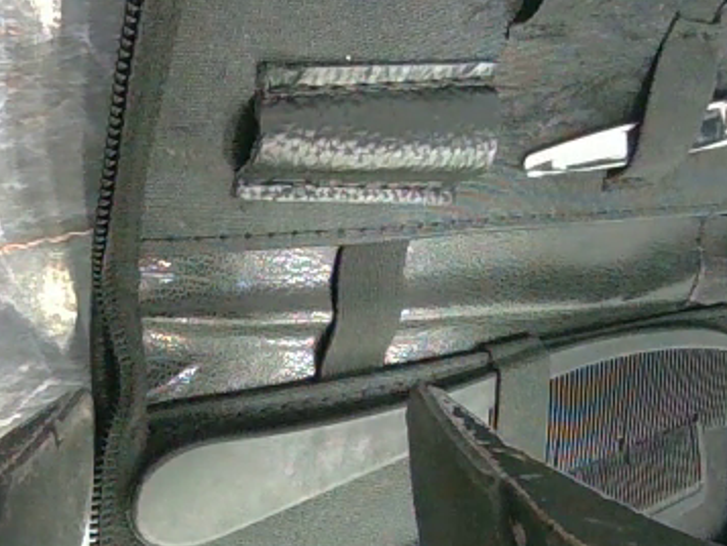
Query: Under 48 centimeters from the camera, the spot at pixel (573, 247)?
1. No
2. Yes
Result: 2
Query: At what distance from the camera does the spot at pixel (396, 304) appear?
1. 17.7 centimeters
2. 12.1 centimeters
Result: 1
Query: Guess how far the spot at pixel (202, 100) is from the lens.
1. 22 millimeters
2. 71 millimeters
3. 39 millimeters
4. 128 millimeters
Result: 4
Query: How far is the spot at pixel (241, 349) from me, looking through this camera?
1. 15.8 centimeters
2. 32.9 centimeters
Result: 1
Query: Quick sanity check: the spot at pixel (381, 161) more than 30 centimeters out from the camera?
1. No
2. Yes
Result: 1
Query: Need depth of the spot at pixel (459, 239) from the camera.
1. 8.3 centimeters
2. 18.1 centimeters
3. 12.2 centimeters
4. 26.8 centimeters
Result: 2
